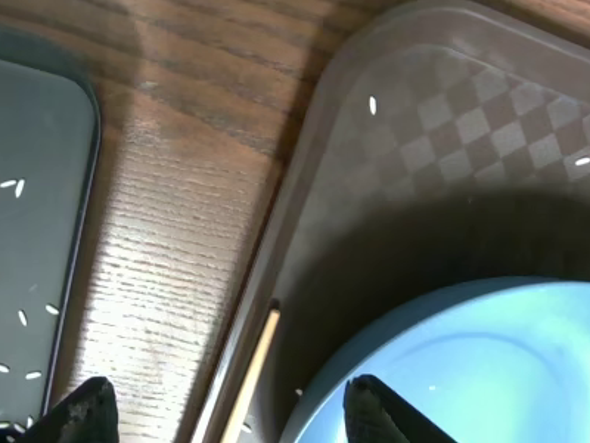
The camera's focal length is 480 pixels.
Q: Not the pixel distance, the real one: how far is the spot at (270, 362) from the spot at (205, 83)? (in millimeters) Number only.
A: 123
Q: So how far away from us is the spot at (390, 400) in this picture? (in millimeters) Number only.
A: 81
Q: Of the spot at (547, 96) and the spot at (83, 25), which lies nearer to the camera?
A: spot at (83, 25)
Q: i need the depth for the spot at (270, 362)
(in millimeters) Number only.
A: 215
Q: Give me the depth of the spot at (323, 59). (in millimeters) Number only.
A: 192
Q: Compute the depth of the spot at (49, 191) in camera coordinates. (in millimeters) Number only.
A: 177
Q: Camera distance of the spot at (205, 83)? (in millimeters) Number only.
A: 184
